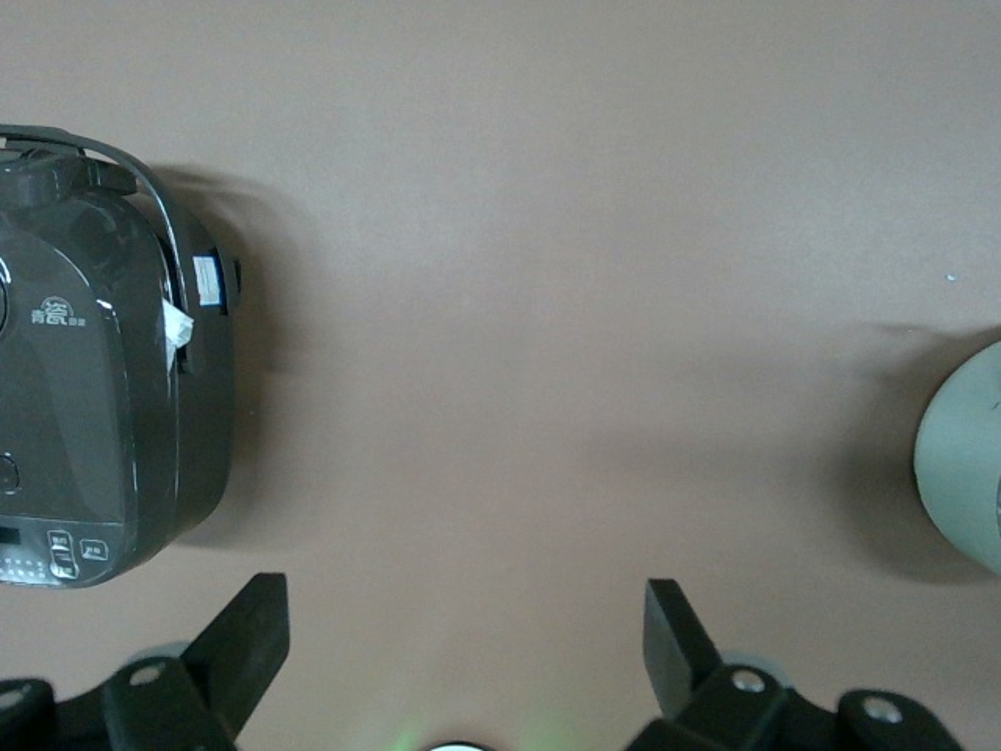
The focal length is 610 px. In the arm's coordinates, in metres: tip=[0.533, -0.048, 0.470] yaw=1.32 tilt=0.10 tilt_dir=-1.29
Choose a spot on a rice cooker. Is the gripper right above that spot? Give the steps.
Rice cooker: at (94, 407)
Going straight down, the gripper lands at: (533, 380)
Offset right in the image ~ -0.342 m
Offset up in the image ~ 0.004 m
Image right, in the arm's axes = (cos(yaw), sin(yaw)) = (cos(1.32), sin(1.32)) = (0.248, 0.969)
Image up, in the arm's axes = (-sin(yaw), cos(yaw)) = (-0.969, 0.248)
Move = offset right * image right + offset up * image up = -0.342 * (0.248, 0.969) + 0.004 * (-0.969, 0.248) = (-0.089, -0.330) m
Target = tip + move = (0.533, -0.048) + (-0.089, -0.330) = (0.444, -0.378) m
Length of the move = sqrt((-0.089)**2 + (-0.330)**2) = 0.342 m
Lined up (within 0.02 m)? 0.342 >= 0.02, so no
